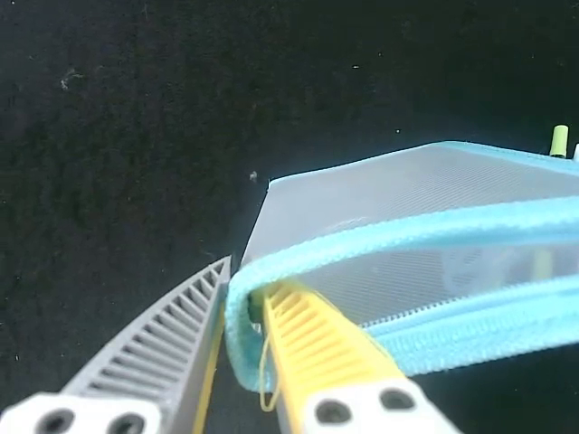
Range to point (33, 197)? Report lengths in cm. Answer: That's 22.7 cm.
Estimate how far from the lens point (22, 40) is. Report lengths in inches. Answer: 8.4 in, roughly.
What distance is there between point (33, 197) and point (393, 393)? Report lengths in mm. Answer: About 220 mm.
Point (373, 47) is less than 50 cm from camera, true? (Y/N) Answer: Y.
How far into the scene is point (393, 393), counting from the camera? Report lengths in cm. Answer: About 7.7 cm from the camera.
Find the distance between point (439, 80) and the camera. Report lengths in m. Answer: About 0.227 m from the camera.
